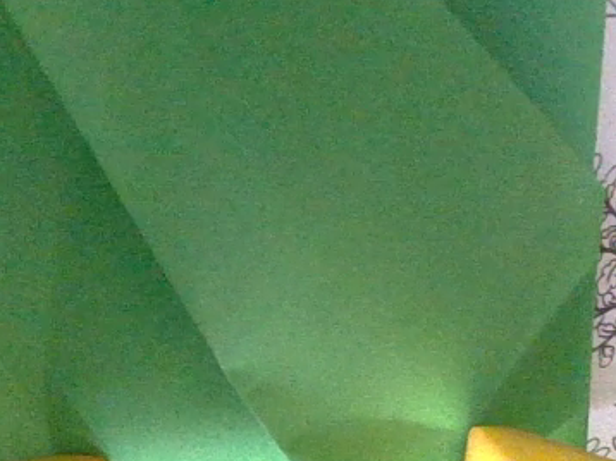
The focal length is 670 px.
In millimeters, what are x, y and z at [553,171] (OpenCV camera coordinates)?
(30, -7, 85)

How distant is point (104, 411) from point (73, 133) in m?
0.036

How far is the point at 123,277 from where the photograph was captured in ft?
0.256

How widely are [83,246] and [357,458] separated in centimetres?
4.8

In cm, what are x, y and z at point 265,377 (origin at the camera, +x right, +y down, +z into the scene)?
(-0.6, 1.9, 8.7)

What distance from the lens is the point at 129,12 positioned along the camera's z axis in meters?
0.067

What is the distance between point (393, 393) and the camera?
9.1cm

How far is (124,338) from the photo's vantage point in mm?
81

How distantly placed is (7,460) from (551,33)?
0.085 metres

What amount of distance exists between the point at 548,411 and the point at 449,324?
23mm

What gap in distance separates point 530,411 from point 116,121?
70mm

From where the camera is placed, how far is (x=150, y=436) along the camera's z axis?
87 millimetres

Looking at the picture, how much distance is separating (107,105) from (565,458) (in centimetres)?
6.7

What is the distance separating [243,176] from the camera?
7.6cm

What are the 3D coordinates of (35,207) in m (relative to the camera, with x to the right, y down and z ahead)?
(-0.030, -0.003, 0.073)

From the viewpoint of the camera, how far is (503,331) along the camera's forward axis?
0.091m

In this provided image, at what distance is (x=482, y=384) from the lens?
0.093 meters

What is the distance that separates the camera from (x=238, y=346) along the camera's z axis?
0.278 ft
